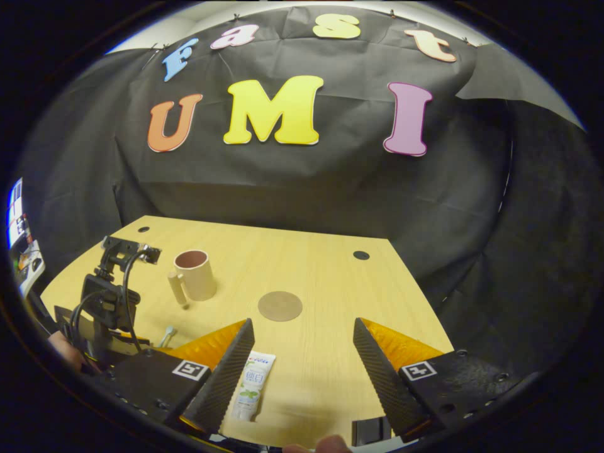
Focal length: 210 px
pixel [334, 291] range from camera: 44.2 centimetres
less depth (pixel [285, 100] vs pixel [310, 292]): Pixel [310, 292]
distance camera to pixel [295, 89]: 57.6 centimetres
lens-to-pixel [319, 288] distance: 45.3 centimetres
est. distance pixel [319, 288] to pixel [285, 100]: 68.2 centimetres
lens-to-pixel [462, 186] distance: 60.9 centimetres
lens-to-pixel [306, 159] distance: 68.0 centimetres
